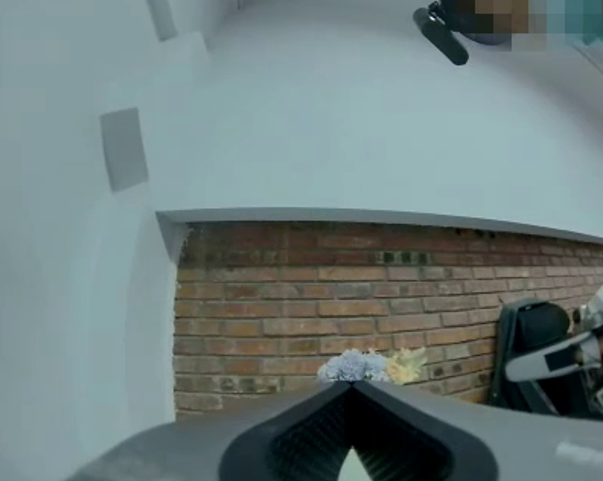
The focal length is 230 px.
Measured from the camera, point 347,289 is 71.2 cm away.
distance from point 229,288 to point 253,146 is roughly 45.8 cm
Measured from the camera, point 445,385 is 57.3 cm away.
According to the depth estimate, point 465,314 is 65.9 cm from the camera.
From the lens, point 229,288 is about 72.3 cm away.
